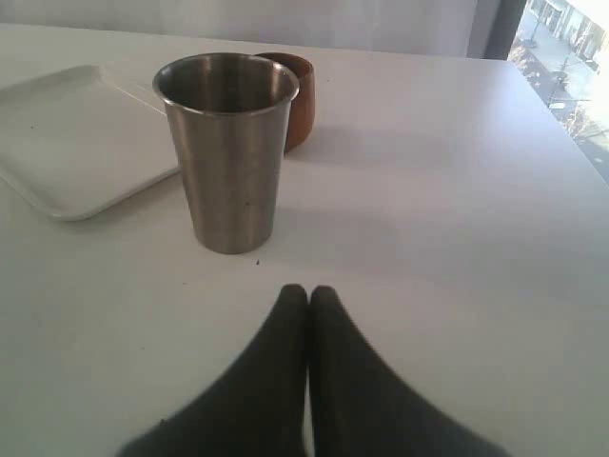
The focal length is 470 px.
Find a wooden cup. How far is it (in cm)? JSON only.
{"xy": [304, 107], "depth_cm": 43.7}
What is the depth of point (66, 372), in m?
0.265
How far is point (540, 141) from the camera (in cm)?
51.2
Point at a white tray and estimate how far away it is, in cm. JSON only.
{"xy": [66, 133], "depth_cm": 47.1}
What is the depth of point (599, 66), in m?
1.691
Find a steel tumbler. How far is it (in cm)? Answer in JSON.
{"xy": [228, 151], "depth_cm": 27.5}
